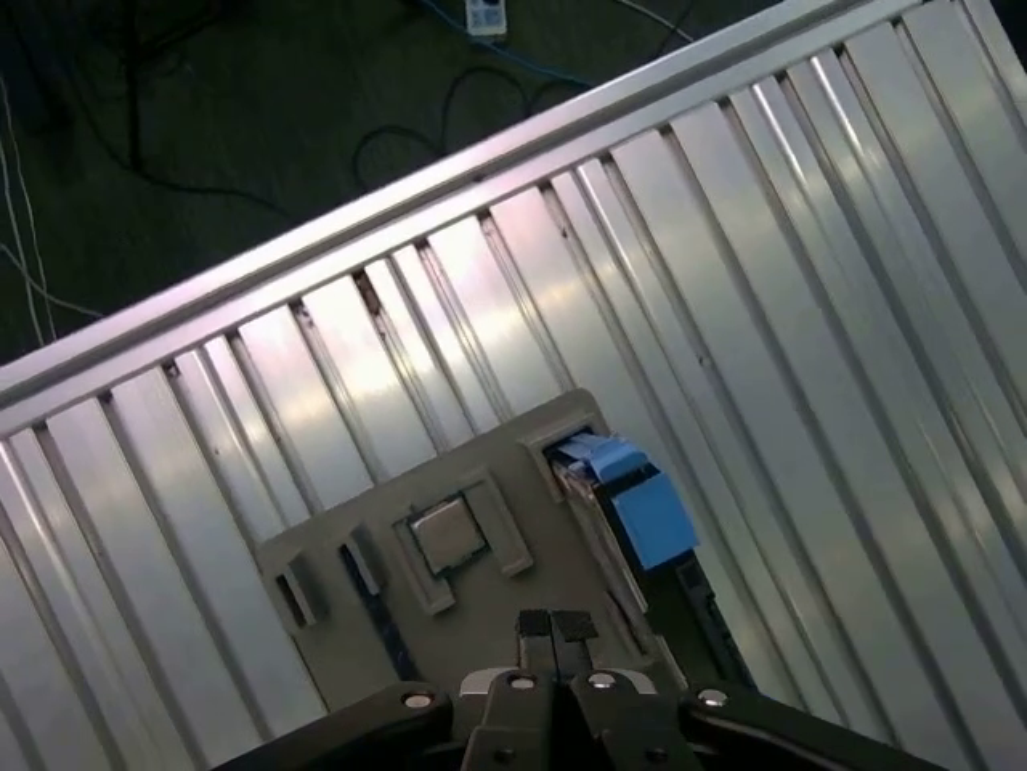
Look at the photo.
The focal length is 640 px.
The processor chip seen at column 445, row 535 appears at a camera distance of 13.6 in.
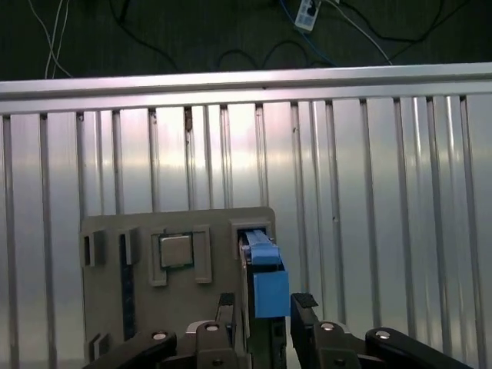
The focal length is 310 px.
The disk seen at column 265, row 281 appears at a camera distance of 7.0 in.
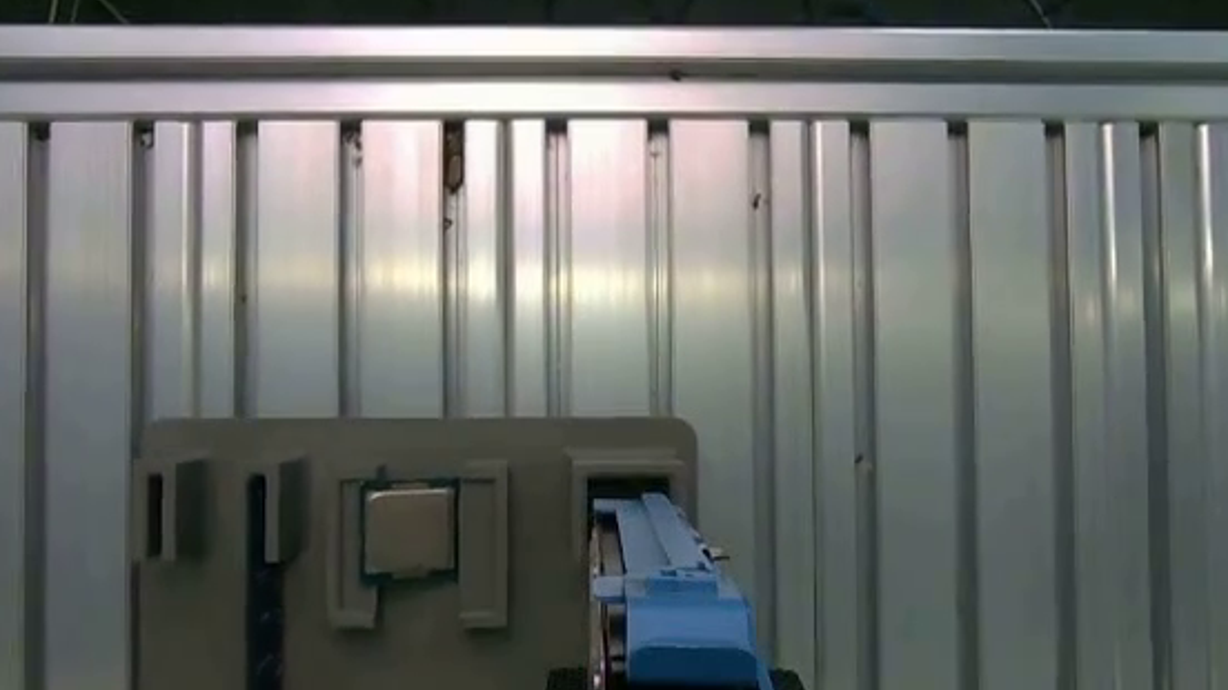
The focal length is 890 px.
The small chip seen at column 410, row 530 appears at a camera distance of 12.6 in.
